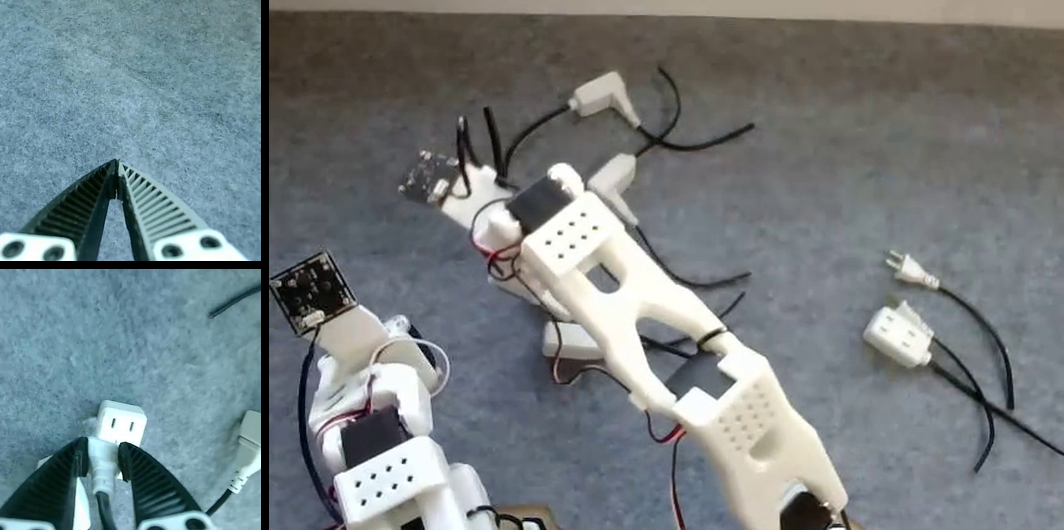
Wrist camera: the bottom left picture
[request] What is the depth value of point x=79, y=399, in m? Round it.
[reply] about 0.16 meters
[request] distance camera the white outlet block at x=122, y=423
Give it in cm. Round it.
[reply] about 15 centimeters
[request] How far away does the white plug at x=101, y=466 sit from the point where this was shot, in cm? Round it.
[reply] about 12 centimeters
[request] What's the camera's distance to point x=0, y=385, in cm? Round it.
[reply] about 16 centimeters
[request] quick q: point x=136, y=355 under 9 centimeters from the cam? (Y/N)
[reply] N
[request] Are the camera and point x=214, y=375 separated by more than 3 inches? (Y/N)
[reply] Y
